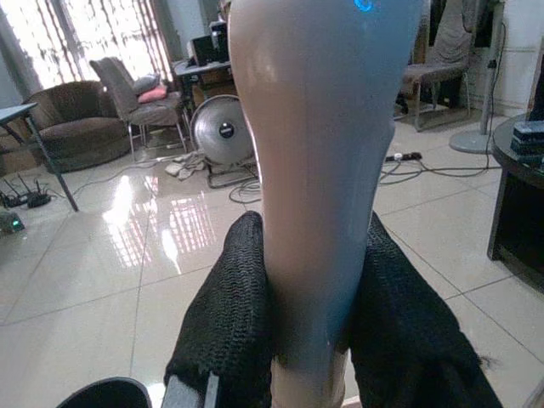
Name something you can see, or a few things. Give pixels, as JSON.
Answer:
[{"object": "broom handle", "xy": [319, 153]}]

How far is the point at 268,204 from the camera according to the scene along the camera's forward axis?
0.197 ft

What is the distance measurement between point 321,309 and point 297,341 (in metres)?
0.01

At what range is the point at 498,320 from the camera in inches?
38.20

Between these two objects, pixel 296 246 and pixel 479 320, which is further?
pixel 479 320

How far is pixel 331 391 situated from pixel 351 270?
4.6 cm

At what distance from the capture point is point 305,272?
0.06 m

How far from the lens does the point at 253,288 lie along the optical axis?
0.06 m

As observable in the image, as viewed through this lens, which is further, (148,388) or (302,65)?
(148,388)

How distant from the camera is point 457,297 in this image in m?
1.06

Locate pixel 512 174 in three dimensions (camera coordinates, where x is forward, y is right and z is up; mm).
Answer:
(1008, 692, 92)

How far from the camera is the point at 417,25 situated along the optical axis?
0.06 meters

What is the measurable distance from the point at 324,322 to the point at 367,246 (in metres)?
0.02

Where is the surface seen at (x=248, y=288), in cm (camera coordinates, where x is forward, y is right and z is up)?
(6.1, -0.5, -1.5)

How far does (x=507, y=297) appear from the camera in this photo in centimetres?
103.0

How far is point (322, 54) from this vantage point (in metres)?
0.06

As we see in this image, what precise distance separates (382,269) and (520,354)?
3.521 ft
